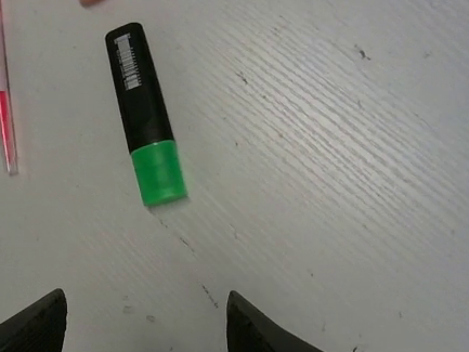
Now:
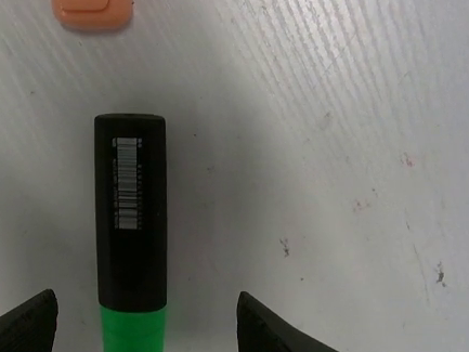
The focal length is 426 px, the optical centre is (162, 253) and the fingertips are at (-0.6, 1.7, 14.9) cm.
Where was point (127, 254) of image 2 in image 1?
[136, 104]
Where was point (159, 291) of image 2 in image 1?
[165, 127]
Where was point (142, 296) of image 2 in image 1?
[152, 130]
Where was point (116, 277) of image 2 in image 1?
[134, 123]
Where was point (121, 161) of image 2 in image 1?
[121, 50]
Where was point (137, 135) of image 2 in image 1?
[126, 32]
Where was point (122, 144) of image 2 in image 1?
[120, 40]
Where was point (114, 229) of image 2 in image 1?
[125, 91]
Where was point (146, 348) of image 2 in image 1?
[168, 174]
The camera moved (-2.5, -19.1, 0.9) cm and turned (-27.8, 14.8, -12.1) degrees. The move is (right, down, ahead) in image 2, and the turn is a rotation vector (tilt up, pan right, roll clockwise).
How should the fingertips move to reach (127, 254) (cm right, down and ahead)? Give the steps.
Match in image 1: (136, 104)
Lens distortion: small
With the camera's turn undone = (136, 104) rotated by (27.8, -14.8, 12.1) degrees = (62, -242)
Shift in y = -242 − 254 = -496 px
Pixels from centre = -242 − 253 = -495 px
Depth = (focal length × move down − pixels from centre × move ahead) / shift = (426 × (-19.1) − (-495) × 0.9) / (-496) = (-8136.6 − (-445.5)) / (-496) = -7691.1 / (-496) = 15.5 cm
Right of the camera = (x − centre x) × depth / focal length = (127 − 162) × 15.5 / 426 = -1.3 cm
Down from the camera = (y − centre y) × depth / focal length = (254 − 253) × 15.5 / 426 = 0.0 cm
Offset = (right, down, depth) − fingertips = (-1.3, 0.0, 15.5) − (-0.6, 1.7, 14.9) = (-0.7, -1.7, 0.6) cm
Is that point where the fingertips would close? no
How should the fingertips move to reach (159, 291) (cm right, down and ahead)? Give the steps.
Match in image 1: (165, 127)
Lens distortion: small
With the camera's turn undone = (165, 127) rotated by (27.8, -14.8, 12.1) degrees = (97, -179)
Shift in y = -179 − 291 = -470 px
Pixels from centre = -179 − 253 = -432 px
Depth = (focal length × move down − pixels from centre × move ahead) / shift = (426 × (-19.1) − (-432) × 0.9) / (-470) = (-8136.6 − (-388.8)) / (-470) = -7747.8 / (-470) = 16.5 cm
Right of the camera = (x − centre x) × depth / focal length = (159 − 162) × 16.5 / 426 = -0.1 cm
Down from the camera = (y − centre y) × depth / focal length = (291 − 253) × 16.5 / 426 = 1.5 cm
Offset = (right, down, depth) − fingertips = (-0.1, 1.5, 16.5) − (-0.6, 1.7, 14.9) = (0.5, -0.2, 1.6) cm
Is that point where the fingertips would close? maybe
